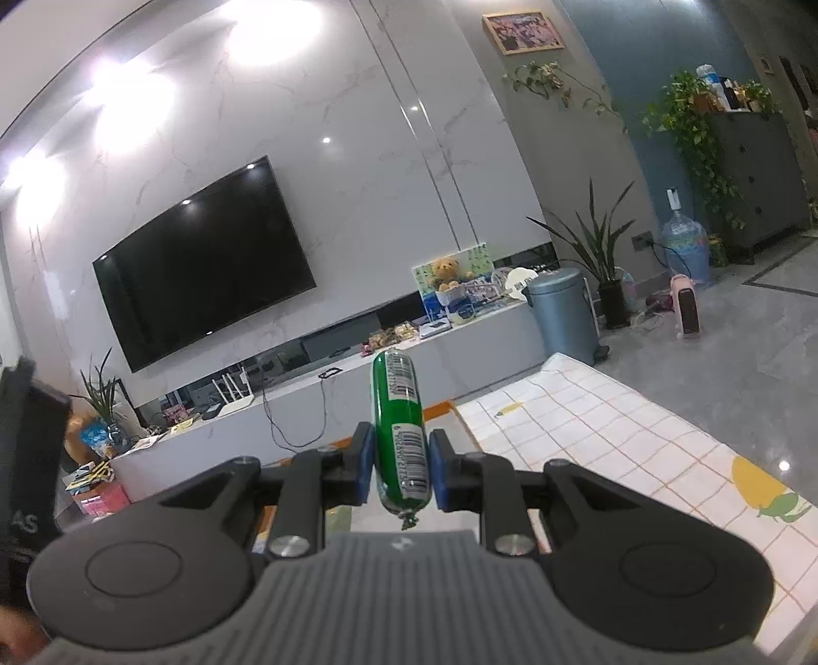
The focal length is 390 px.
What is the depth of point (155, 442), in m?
1.697
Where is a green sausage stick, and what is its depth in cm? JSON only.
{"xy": [404, 488], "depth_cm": 11.4}
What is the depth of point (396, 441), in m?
0.128
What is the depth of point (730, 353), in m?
1.026
